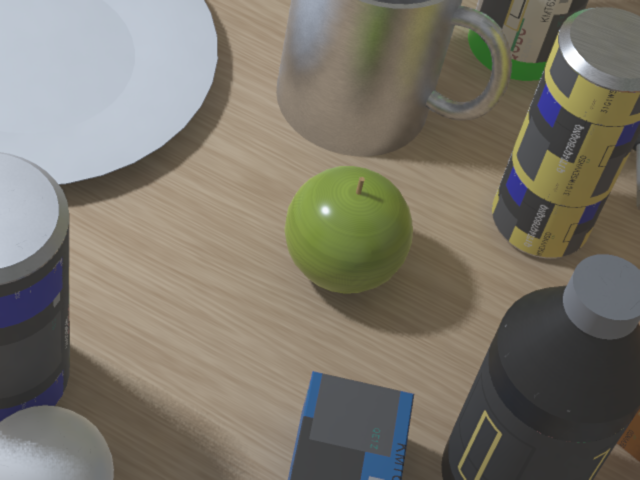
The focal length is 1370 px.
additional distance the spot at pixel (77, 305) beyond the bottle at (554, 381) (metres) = 0.128
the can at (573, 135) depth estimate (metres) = 0.634
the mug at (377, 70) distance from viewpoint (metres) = 0.682
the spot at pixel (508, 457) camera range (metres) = 0.563
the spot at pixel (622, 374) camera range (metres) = 0.525
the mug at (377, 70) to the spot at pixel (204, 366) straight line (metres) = 0.171
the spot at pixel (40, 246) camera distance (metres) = 0.521
